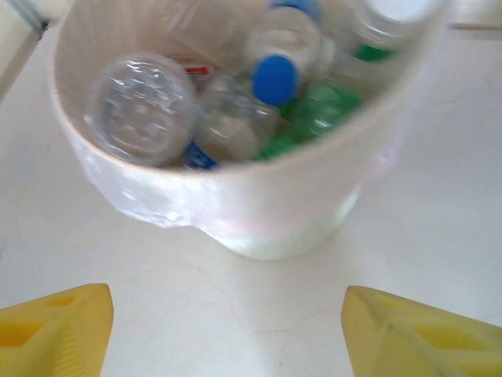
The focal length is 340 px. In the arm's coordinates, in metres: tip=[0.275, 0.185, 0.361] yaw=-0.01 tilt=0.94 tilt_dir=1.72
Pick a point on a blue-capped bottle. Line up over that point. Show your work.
Blue-capped bottle: pixel (283, 45)
Going straight down, the gripper lands at: (288, 335)
Offset right in the picture: about 0.022 m
Offset up in the picture: about 0.186 m
Picture right, in the arm's axes = (cos(yaw), sin(yaw)) = (cos(-0.01), sin(-0.01)) = (1.000, -0.010)
Picture up, in the arm's axes = (-sin(yaw), cos(yaw)) = (0.010, 1.000)
Move = offset right * picture right + offset up * picture up = 0.022 * (1.000, -0.010) + 0.186 * (0.010, 1.000) = (0.024, 0.186) m
New position = tip + move = (0.275, 0.185) + (0.024, 0.186) = (0.299, 0.371) m
Length of the move = sqrt(0.024^2 + 0.186^2) = 0.188 m
Lined up to begin with (within 0.02 m)? 0.188 >= 0.02, so no
